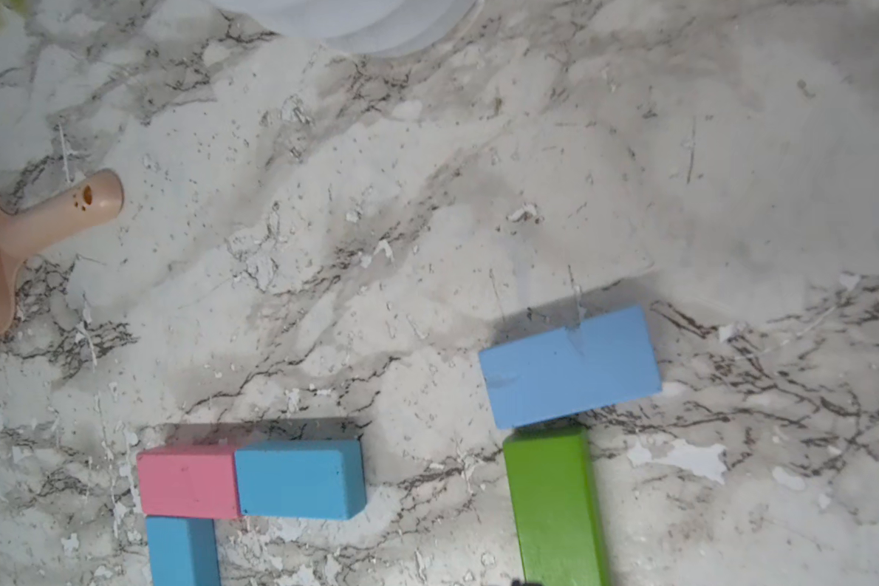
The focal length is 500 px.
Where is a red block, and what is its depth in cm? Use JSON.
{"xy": [186, 475], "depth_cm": 23.1}
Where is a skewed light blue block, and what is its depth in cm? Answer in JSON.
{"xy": [181, 536], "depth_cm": 23.6}
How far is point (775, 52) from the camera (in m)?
0.16
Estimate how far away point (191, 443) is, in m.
0.25
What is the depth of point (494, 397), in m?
0.18
